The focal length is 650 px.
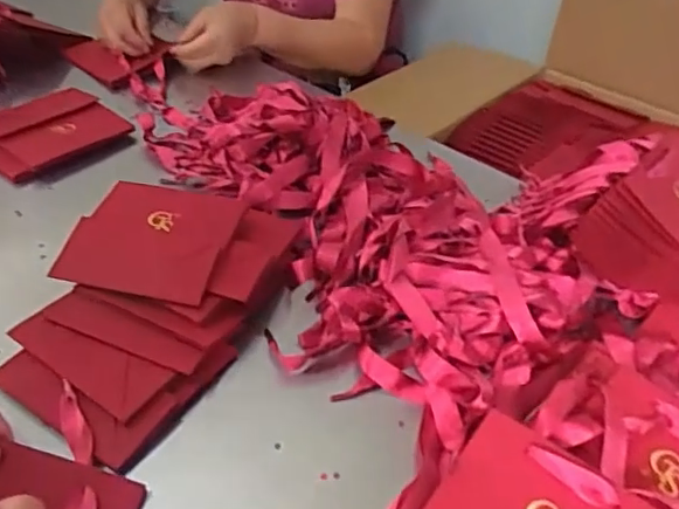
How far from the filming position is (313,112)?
2.417ft

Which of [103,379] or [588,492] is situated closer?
[588,492]

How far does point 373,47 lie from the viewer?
1.050 m

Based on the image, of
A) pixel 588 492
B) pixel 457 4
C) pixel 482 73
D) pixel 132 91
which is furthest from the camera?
pixel 457 4

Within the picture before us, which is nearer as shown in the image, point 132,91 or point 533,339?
point 533,339

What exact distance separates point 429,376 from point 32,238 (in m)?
0.420

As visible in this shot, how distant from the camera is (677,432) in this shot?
0.490 m

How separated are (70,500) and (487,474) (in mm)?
292

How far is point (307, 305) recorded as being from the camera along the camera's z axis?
0.617 meters

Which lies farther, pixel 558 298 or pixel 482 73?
pixel 482 73

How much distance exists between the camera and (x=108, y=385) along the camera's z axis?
502mm

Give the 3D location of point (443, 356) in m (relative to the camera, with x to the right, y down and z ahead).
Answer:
(0.084, 0.082, 0.526)

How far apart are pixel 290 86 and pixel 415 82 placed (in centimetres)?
33.0

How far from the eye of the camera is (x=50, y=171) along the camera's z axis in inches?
28.53

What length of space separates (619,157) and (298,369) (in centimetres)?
36.1

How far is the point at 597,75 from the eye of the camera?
43.63 inches

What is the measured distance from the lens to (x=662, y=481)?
0.474 metres

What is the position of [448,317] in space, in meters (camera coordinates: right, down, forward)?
(0.093, 0.054, 0.559)

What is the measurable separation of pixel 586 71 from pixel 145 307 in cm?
88.5

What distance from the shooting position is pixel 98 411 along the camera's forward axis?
48.5 centimetres

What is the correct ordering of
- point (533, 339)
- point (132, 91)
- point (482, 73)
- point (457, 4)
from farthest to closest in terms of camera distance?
point (457, 4) > point (482, 73) > point (132, 91) > point (533, 339)

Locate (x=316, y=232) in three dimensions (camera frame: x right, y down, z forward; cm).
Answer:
(-2.4, -2.3, 66.5)

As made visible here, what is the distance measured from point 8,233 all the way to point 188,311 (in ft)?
0.830
